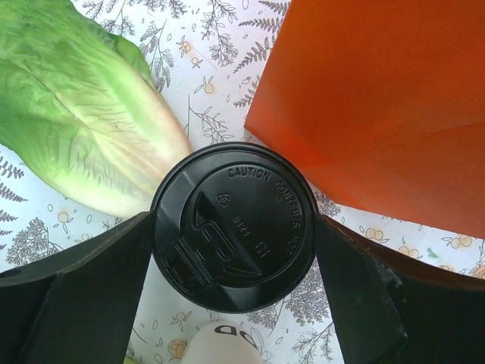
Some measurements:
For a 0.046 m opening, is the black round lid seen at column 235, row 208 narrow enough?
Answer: no
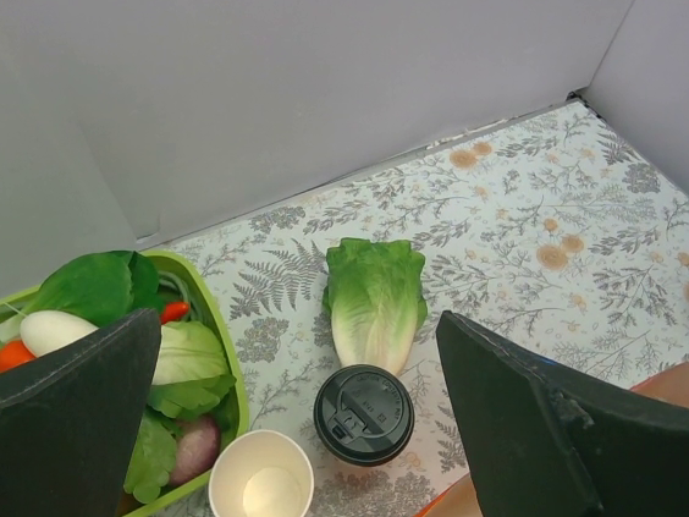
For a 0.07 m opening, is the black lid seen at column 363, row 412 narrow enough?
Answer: no
